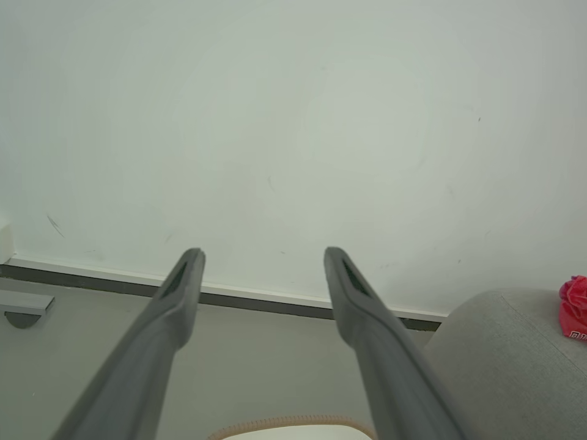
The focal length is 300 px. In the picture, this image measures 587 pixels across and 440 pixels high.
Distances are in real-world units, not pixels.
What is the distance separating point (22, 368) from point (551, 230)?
1295mm

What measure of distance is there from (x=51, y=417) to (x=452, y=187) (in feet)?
3.103

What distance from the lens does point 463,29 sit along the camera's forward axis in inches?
23.79

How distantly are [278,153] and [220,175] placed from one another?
0.135 m

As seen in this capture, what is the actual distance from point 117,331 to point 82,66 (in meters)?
0.554

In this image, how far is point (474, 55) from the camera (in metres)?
0.629

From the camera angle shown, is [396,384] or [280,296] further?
[280,296]

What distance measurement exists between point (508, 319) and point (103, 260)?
85.9 centimetres

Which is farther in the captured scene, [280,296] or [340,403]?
[280,296]

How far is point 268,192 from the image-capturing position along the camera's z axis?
0.681 metres

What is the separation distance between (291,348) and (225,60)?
663mm

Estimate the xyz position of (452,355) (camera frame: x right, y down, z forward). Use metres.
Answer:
(0.314, 0.268, 0.609)

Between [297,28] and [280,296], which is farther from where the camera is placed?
[280,296]

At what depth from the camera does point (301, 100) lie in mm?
609

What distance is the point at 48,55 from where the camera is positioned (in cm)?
49.2

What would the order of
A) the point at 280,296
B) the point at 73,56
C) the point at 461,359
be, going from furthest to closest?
the point at 280,296, the point at 461,359, the point at 73,56

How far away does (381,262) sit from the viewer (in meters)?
0.820

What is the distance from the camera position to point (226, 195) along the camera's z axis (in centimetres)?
66.7

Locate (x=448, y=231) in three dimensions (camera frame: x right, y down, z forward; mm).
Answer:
(394, 30, 809)

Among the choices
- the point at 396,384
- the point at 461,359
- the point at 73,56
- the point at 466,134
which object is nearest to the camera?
the point at 396,384

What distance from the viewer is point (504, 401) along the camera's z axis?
494mm

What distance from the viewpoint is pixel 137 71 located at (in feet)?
1.749

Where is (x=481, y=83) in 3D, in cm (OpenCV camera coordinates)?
(38.2, -27.9, 65.5)
